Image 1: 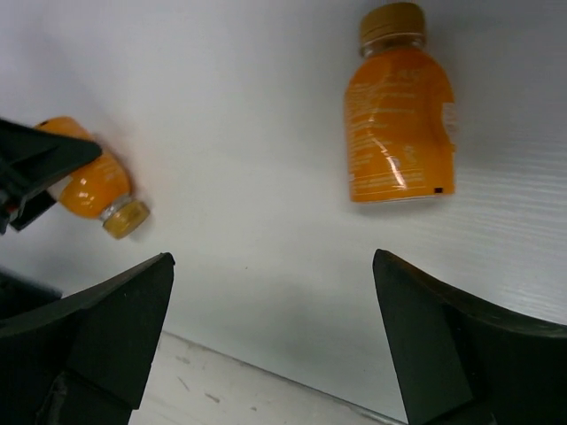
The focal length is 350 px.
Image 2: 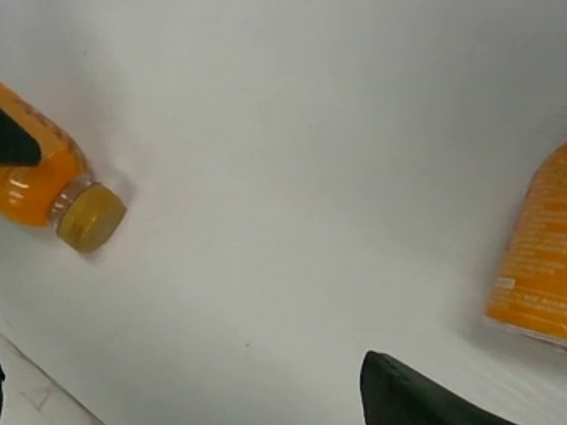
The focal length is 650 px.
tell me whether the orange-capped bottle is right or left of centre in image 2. left
